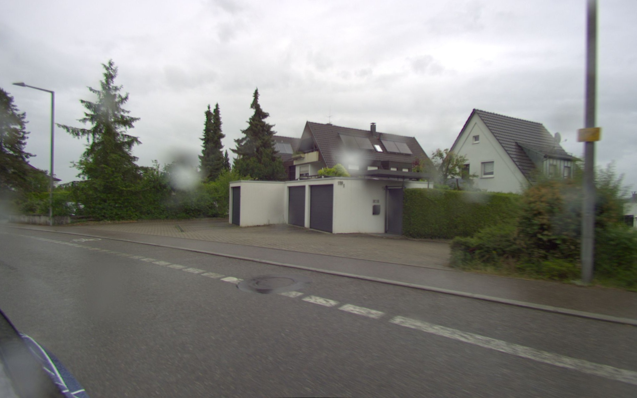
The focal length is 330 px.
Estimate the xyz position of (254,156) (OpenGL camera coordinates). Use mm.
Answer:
(-6072, 4183, -34249)

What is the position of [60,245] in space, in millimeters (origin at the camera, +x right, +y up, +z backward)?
(-8897, -1639, -11644)

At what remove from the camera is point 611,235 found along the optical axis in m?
5.28

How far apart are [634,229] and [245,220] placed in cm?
1607

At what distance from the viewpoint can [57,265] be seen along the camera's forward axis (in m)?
7.78

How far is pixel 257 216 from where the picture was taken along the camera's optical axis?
61.9 ft

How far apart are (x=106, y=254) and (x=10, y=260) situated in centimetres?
225

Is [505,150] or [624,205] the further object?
[505,150]

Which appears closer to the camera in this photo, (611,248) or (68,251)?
(611,248)

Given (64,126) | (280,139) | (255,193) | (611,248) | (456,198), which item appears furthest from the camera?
(280,139)

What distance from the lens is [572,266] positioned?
5.40 m

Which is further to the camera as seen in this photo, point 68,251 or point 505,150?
point 505,150

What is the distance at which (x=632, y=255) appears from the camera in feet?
17.2

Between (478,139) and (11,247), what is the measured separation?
92.1ft

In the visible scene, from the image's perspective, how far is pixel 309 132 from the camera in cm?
3642

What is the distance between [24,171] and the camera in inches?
1553

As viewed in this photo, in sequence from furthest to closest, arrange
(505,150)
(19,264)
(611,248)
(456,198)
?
(505,150)
(456,198)
(19,264)
(611,248)

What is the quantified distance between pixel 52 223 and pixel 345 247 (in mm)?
20598

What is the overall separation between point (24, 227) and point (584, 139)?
26.8 meters

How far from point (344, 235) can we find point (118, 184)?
15.7 meters

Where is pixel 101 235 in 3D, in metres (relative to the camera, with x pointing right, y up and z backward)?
(-9.25, -1.60, -14.45)

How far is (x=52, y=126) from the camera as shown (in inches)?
813

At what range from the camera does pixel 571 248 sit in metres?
5.69
